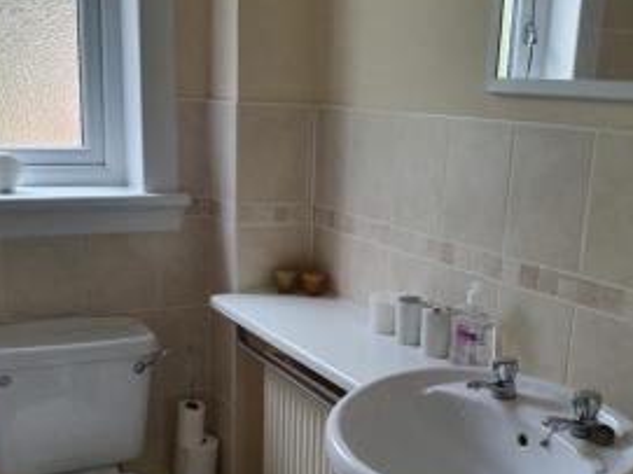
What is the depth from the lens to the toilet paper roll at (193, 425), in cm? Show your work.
Edges: (192, 398), (190, 446)
True span across the view ~ 14.0 cm
Span in pixels = sqrt((192 - 190)**2 + (446 - 398)**2) = 48 px
Focal length ~ 870 px
Distance = focal length * true span / span in pixels = 870 * 14.0 / 48 = 253.8 cm
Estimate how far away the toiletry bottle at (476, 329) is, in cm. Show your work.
Edges: (477, 282), (472, 366)
True span across the view ~ 17.2 cm
Span in pixels = sqrt((477 - 472)**2 + (366 - 282)**2) = 84 px
Distance = focal length * true span / span in pixels = 870 * 17.2 / 84 = 178.1 cm
